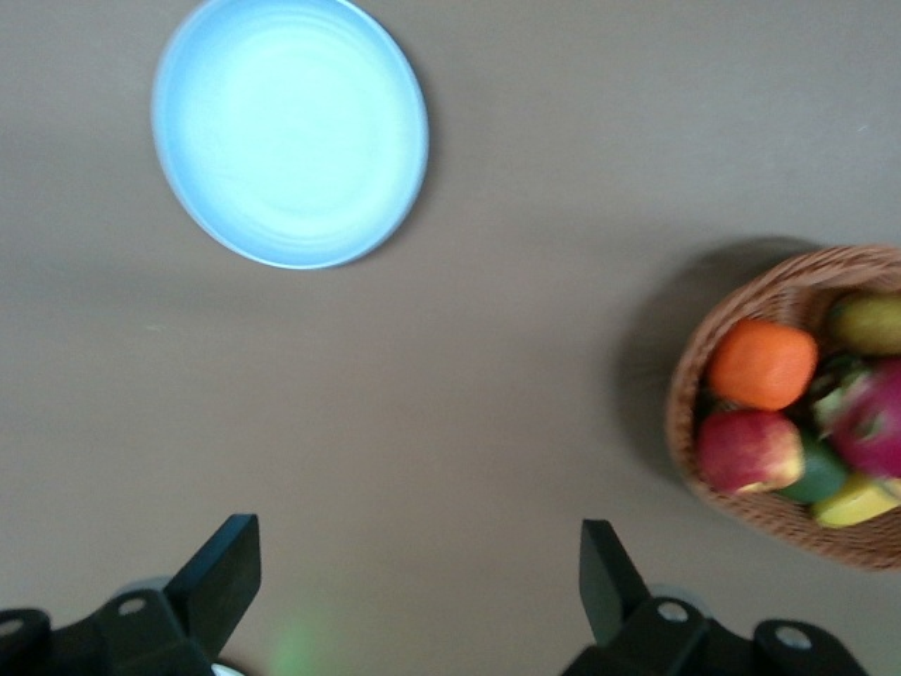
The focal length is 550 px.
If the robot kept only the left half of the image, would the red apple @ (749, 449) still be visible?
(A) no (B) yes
A
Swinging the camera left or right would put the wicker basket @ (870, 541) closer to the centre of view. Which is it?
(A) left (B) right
B
